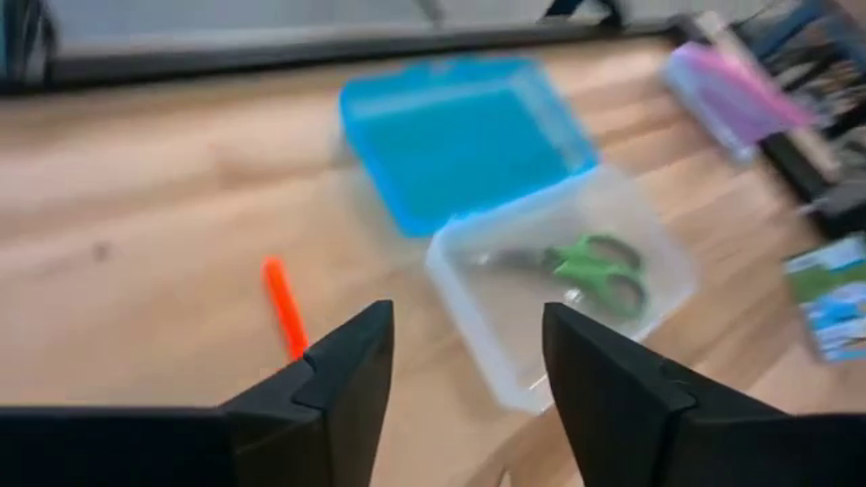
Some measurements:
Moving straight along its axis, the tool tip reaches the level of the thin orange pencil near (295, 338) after 13.4 cm.
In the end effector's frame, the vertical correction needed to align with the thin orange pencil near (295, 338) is 8.8 cm down.
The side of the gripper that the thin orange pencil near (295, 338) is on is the left.
